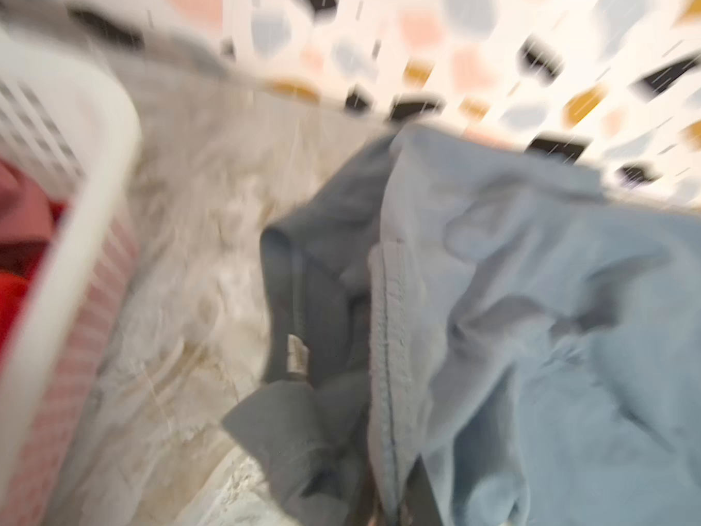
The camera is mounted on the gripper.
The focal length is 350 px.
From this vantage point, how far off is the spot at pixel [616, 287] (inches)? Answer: Looks like 11.2 in.
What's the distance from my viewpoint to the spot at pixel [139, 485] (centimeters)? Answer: Estimated at 21.1 cm.
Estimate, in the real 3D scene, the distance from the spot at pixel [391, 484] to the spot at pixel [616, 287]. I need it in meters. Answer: It's about 0.316 m.
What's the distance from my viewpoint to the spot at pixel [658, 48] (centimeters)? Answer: 22.5 cm, roughly.
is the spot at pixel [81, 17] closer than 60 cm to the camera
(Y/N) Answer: Y
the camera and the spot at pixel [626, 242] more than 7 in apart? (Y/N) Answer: Y
